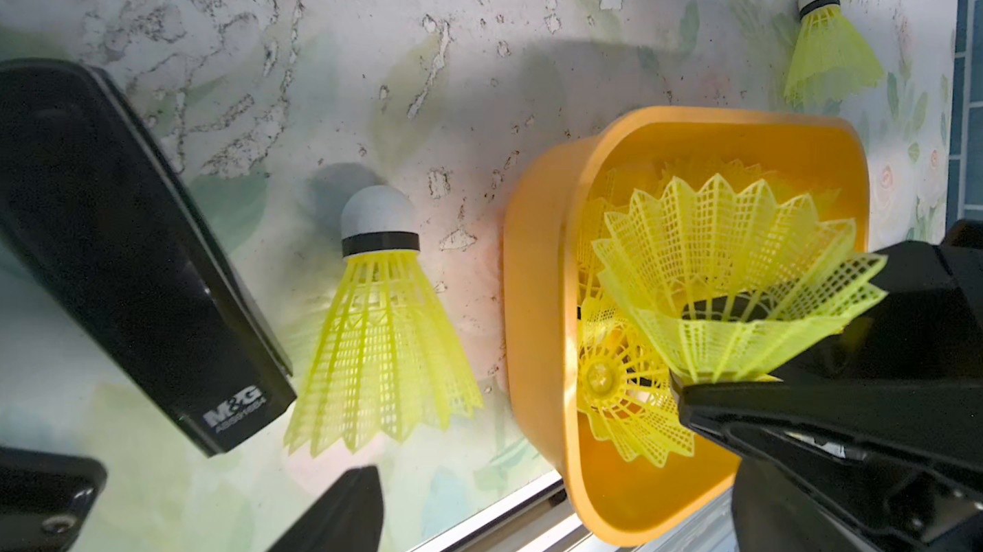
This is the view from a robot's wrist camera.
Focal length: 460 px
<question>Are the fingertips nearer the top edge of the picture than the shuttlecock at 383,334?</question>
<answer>no</answer>
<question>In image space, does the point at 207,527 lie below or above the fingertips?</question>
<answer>below</answer>
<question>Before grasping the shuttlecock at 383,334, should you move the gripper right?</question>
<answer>no</answer>
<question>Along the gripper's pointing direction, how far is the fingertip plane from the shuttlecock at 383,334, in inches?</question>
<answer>around 2.3 in</answer>
